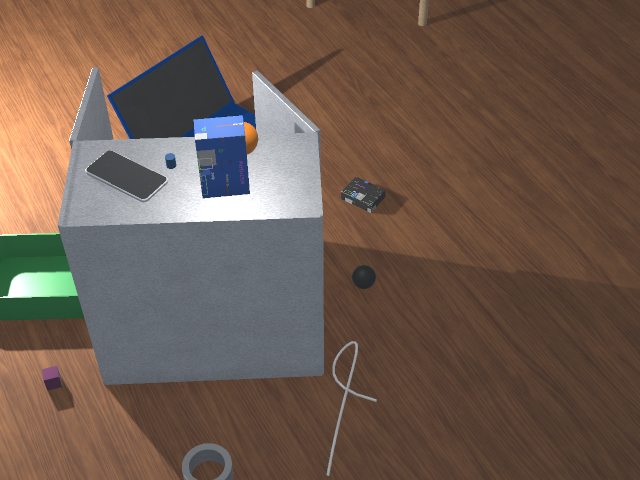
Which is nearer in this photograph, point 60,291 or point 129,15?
point 60,291

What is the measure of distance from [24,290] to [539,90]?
1.602 meters

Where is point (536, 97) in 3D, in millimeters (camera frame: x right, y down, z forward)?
(649, -427, 2975)

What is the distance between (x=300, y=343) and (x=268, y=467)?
0.907 ft

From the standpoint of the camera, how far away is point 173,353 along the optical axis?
2.205m

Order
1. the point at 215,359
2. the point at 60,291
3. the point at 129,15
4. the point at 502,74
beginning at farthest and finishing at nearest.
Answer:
1. the point at 129,15
2. the point at 502,74
3. the point at 60,291
4. the point at 215,359

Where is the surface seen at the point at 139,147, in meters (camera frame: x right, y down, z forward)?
(-0.372, -0.191, 2.047)

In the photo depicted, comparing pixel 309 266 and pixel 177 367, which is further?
pixel 177 367

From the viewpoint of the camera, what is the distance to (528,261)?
99.57 inches

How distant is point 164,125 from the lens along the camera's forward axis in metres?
2.795

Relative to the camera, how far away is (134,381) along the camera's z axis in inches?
89.60

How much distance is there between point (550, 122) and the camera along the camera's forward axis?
2.896 meters

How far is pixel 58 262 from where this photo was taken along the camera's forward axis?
253.3cm

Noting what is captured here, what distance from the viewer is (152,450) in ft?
7.096

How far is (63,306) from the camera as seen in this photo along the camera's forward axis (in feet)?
7.802

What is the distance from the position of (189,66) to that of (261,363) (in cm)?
100.2

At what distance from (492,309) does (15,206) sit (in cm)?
129.4
